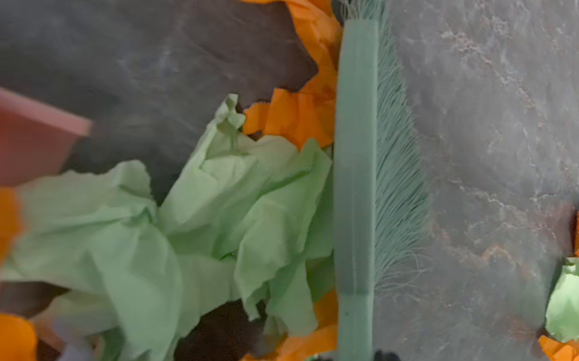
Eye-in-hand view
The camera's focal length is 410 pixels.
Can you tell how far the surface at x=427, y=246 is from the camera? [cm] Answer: Approx. 22 cm.
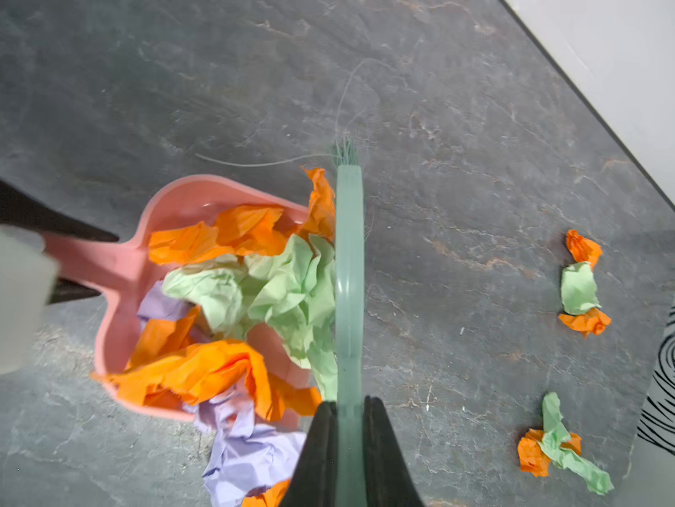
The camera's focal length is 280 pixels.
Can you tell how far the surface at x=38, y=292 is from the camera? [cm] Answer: Approx. 8 cm.
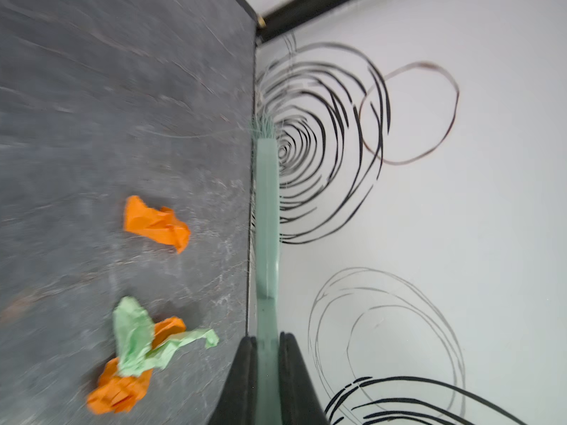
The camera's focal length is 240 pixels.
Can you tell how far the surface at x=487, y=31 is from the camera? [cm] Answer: Approx. 29 cm.
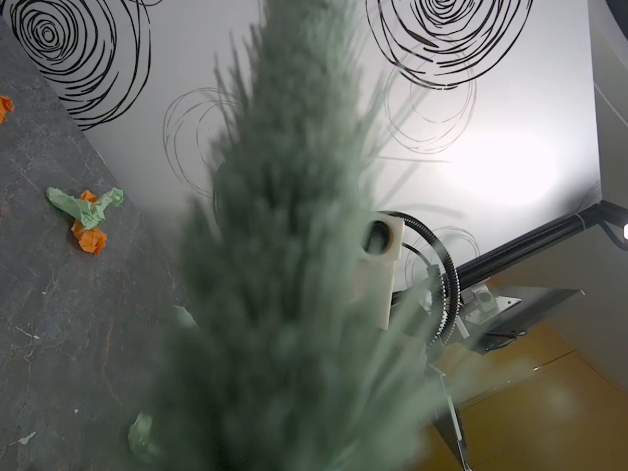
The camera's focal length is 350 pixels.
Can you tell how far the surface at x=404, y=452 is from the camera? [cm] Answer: Approx. 8 cm.
